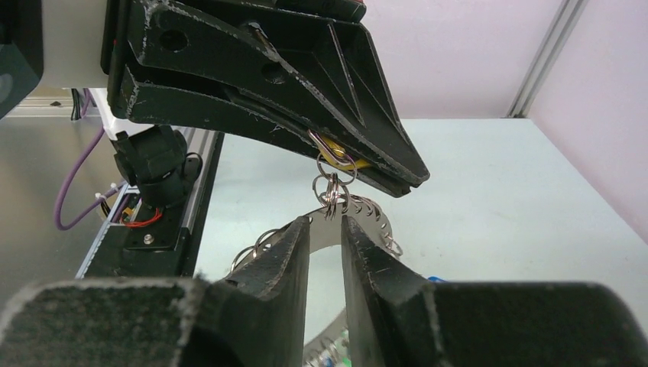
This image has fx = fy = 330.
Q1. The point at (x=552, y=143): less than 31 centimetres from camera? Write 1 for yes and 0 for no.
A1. 0

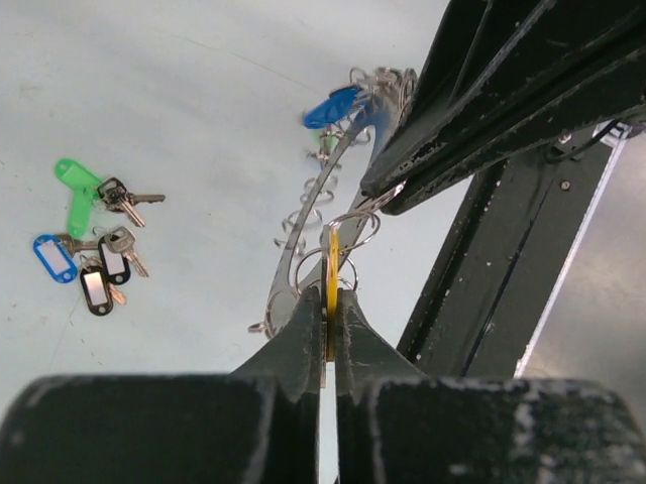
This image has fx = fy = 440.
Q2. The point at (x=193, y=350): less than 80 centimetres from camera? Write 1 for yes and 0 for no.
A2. 1

